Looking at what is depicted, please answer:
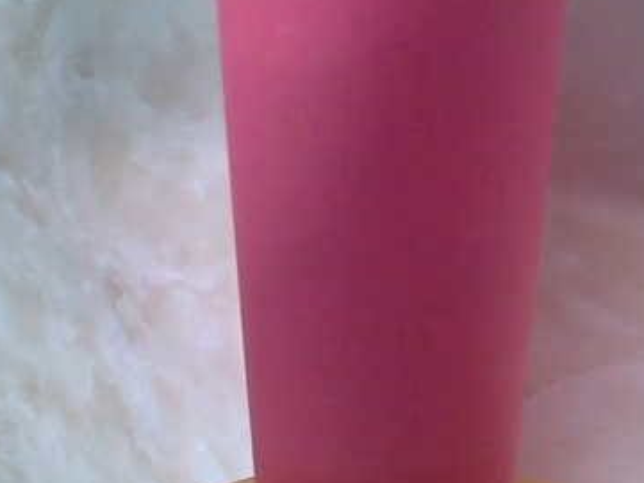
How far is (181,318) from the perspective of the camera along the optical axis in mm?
239

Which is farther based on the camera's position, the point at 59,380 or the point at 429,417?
the point at 59,380

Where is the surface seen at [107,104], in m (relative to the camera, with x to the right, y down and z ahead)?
(-0.070, -0.045, 0.238)

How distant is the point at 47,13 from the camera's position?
25.0cm

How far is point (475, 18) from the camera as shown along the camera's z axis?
0.167 ft

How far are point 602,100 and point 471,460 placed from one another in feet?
0.279

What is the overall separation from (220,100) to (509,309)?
15.1cm

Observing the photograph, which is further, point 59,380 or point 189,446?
point 59,380

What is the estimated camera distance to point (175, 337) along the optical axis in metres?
0.245

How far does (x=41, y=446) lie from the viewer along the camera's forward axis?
0.354m

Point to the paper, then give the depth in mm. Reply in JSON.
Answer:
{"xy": [398, 166], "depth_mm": 55}

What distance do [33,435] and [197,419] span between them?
0.495 ft

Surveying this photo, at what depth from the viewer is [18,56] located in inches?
10.69

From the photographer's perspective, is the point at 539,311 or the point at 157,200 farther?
the point at 157,200

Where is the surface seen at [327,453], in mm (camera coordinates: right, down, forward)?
(1, 20, 65)

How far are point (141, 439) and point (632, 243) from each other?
0.214 m

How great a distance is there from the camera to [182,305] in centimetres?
23.6

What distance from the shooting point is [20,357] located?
343 millimetres
